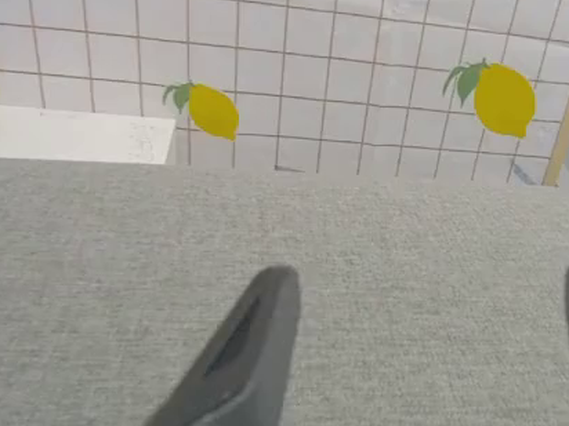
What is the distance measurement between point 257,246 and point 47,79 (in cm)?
58.5

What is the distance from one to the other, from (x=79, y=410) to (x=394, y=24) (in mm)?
625

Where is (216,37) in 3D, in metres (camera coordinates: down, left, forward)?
(-0.180, 0.068, 0.725)

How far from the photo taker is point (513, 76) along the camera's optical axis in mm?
747

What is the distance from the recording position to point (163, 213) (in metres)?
0.243

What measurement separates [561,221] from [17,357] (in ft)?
0.632

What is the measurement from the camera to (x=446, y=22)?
714mm

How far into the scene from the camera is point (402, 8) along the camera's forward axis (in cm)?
70.8

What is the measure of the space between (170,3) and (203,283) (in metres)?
0.552

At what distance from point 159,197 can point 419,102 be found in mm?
562

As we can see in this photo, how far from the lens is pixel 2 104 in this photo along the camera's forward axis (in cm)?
75.9

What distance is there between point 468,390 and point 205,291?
0.269 feet

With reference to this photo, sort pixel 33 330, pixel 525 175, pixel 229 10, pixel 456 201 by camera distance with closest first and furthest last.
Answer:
pixel 33 330 < pixel 456 201 < pixel 229 10 < pixel 525 175

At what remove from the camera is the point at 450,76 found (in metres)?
0.747

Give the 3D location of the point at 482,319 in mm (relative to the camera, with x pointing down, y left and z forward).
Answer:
(32, -59, 199)

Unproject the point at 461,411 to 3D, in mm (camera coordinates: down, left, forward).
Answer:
(51, -45, 167)

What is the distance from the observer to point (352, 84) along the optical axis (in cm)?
75.3

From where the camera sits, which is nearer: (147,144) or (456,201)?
(456,201)

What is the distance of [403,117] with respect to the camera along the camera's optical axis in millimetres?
774

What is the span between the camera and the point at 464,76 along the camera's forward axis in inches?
29.41

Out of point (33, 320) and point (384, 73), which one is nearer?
point (33, 320)

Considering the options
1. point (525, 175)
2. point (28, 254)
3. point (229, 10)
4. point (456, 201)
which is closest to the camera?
point (28, 254)

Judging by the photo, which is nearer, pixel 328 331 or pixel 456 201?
pixel 328 331
